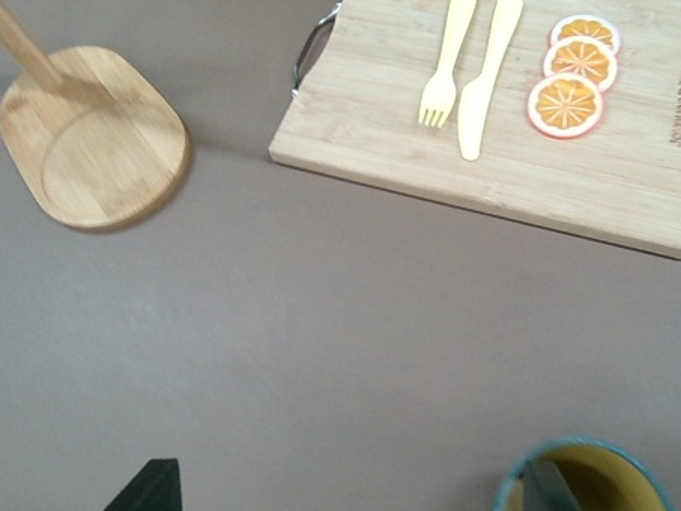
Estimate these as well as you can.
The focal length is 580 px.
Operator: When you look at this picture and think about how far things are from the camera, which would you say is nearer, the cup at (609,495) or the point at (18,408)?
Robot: I'd say the cup at (609,495).
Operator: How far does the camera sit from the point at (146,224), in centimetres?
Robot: It's about 49.2 centimetres away.
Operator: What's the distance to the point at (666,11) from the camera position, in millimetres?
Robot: Approximately 474 millimetres.
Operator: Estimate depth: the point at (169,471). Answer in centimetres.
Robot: It's roughly 14.8 centimetres from the lens.
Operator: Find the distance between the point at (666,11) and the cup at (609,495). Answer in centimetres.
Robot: That's roughly 40.5 centimetres.
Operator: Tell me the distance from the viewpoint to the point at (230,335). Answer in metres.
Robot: About 0.434 metres from the camera.
